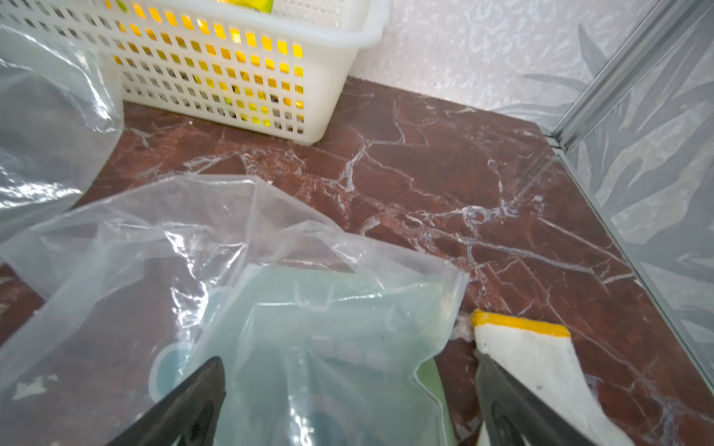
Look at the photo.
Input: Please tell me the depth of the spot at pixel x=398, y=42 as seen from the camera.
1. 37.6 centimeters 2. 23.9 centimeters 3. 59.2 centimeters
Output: 1
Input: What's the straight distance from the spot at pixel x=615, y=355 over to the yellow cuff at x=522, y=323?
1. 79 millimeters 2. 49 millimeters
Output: 1
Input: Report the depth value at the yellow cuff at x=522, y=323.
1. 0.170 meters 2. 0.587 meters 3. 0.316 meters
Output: 1
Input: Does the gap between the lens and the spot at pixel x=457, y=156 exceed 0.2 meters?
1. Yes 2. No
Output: 1
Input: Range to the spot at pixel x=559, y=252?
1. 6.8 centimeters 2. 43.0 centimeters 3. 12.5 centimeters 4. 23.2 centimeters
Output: 4
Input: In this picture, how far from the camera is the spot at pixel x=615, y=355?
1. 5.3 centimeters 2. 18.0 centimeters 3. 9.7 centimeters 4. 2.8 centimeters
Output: 2
